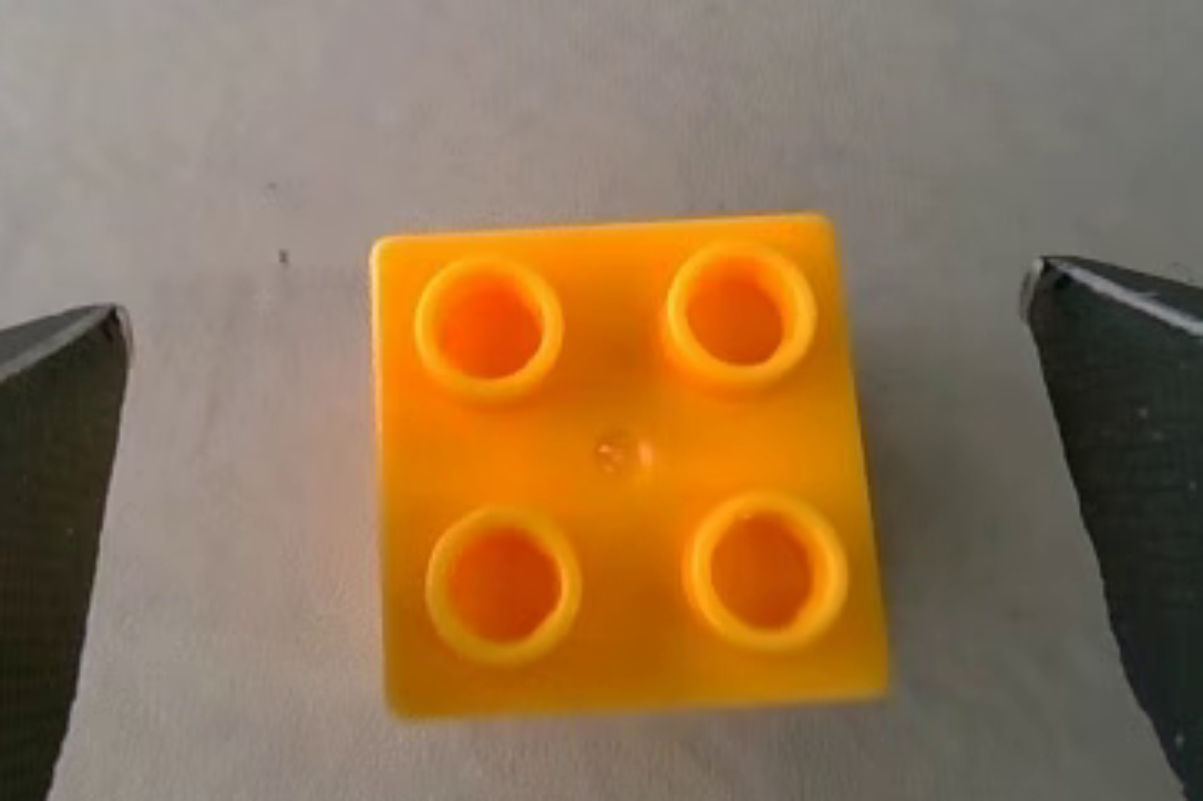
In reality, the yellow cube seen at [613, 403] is 3.4 centimetres wide.
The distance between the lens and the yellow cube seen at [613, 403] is 9.4 centimetres.
